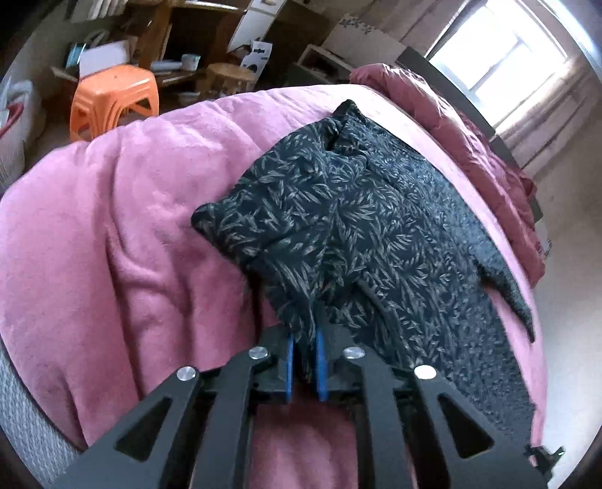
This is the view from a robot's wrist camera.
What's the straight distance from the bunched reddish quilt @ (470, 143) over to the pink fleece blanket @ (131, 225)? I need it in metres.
The real-world distance between the bunched reddish quilt @ (470, 143) and the pink fleece blanket @ (131, 225) is approximately 1.30 m.

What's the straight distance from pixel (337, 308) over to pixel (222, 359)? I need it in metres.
The real-world distance between pixel (337, 308) and pixel (222, 359) is approximately 0.07 m.

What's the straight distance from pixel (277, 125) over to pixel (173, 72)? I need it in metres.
The real-world distance between pixel (277, 125) and pixel (173, 72) is approximately 1.02 m.

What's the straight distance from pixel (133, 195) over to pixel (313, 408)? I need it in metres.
The real-world distance between pixel (133, 195) and pixel (313, 408) is approximately 0.15 m.

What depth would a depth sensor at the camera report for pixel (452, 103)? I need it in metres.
From the viewpoint of this photo, pixel (452, 103) is 1.14 m away.

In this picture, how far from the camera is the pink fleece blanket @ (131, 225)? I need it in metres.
Along the camera's viewing axis, the pink fleece blanket @ (131, 225) is 0.09 m out.

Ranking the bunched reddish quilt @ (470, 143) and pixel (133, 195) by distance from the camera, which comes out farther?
Of the bunched reddish quilt @ (470, 143) and pixel (133, 195), the camera is farther from the bunched reddish quilt @ (470, 143).

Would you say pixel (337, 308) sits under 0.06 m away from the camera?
No.

